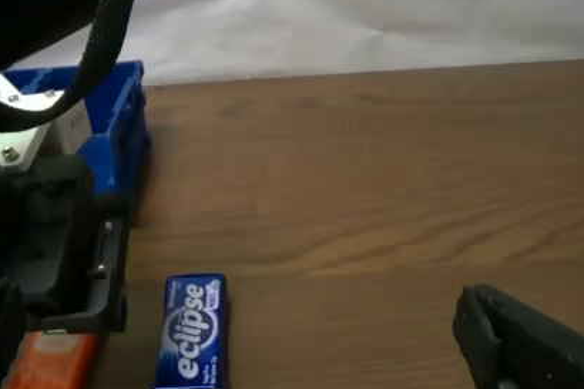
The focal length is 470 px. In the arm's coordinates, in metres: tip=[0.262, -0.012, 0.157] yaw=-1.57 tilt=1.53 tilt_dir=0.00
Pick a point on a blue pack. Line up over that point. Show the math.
Blue pack: at (193, 332)
Spot straight below the gripper: below the picture
Offset right in the picture ≈ -0.039 m
Offset up in the picture ≈ 0.097 m
Picture right, in the arm's axes = (cos(yaw), sin(yaw)) = (cos(-1.57), sin(-1.57)) = (0.001, -1.000)
Picture up, in the arm's axes = (-sin(yaw), cos(yaw)) = (1.000, 0.001)
Move = offset right · picture right + offset up · picture up = -0.039 · (0.001, -1.000) + 0.097 · (1.000, 0.001) = (0.097, 0.039) m
Target = tip + move = (0.262, -0.012) + (0.097, 0.039) = (0.359, 0.027) m
Distance to move = √(0.097² + 0.039²) = 0.105 m
Lined up before the move (within 0.02 m)? 0.105 ≥ 0.02, so no
